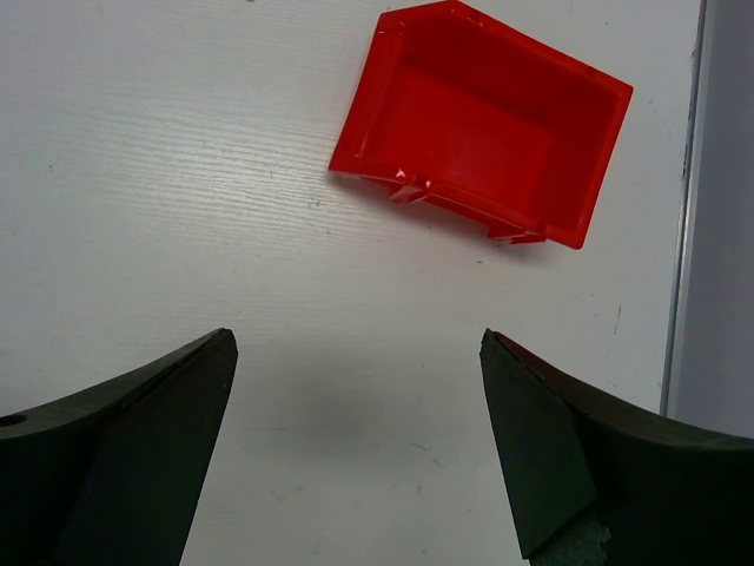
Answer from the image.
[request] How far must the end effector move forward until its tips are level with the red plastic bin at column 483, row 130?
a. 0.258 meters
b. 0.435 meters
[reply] a.
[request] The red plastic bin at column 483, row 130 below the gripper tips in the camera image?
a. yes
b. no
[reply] b.
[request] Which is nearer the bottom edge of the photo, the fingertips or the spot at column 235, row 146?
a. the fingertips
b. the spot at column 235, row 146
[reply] a.
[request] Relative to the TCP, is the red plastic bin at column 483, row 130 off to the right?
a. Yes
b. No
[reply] a.
